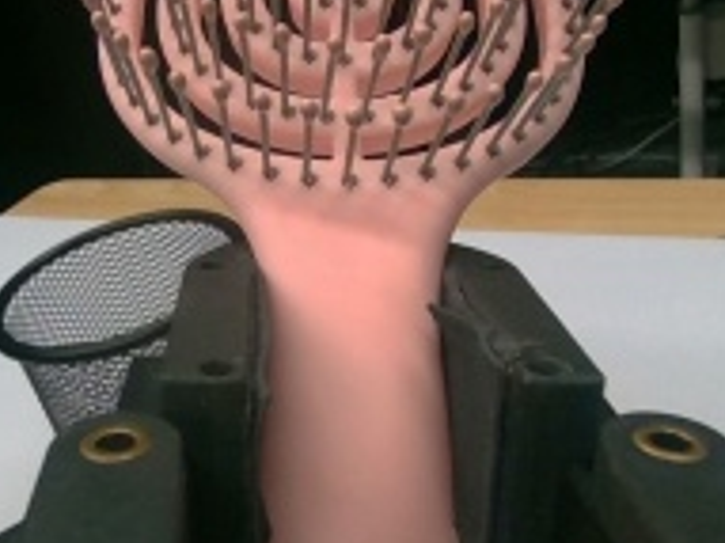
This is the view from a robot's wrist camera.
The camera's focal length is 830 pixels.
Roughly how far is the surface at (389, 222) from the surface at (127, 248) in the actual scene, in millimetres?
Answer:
219 millimeters
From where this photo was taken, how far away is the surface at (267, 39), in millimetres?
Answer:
91 millimeters
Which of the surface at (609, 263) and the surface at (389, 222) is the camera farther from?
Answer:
the surface at (609, 263)
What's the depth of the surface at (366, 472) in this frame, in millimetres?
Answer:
86 millimeters
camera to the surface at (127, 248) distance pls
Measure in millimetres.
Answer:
292 millimeters
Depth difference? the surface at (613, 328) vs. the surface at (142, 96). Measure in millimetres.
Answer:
264 millimeters
